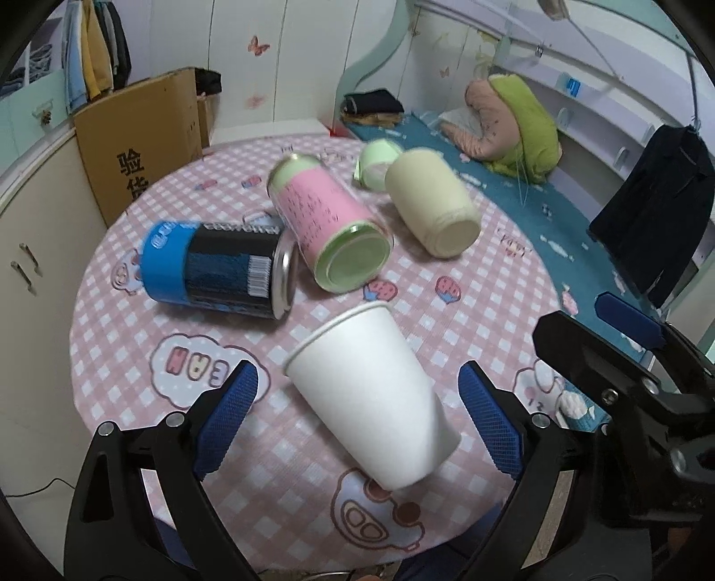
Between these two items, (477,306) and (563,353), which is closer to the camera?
(563,353)

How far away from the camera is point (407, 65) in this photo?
51.53 inches

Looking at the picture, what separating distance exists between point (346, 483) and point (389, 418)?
6.5 centimetres

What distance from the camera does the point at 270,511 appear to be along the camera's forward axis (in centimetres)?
11.6

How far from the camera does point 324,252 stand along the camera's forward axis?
184mm

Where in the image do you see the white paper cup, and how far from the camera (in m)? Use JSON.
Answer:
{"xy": [376, 398], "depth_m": 0.118}

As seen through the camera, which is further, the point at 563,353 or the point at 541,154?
the point at 541,154

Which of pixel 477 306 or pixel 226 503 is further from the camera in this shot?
pixel 477 306

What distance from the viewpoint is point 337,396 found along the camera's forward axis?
0.395 ft

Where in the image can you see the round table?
(112, 349)

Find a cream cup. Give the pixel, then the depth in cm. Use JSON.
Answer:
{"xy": [431, 201], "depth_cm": 23.7}

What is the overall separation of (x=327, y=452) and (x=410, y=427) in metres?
0.065

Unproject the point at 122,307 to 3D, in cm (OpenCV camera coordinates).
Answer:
(-21.4, 1.8, 18.1)

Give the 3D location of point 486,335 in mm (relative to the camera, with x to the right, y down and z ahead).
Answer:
(113, 42, 220)

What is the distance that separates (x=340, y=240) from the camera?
0.602 ft

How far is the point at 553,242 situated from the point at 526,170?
54.0 cm

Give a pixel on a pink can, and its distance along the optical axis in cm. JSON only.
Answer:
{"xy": [331, 224], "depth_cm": 18.6}

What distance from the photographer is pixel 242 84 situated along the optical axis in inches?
44.05

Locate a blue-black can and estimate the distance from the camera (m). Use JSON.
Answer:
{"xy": [224, 268], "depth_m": 0.156}

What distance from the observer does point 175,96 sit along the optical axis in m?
0.569

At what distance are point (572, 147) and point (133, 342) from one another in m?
1.952

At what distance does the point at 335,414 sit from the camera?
0.122 metres
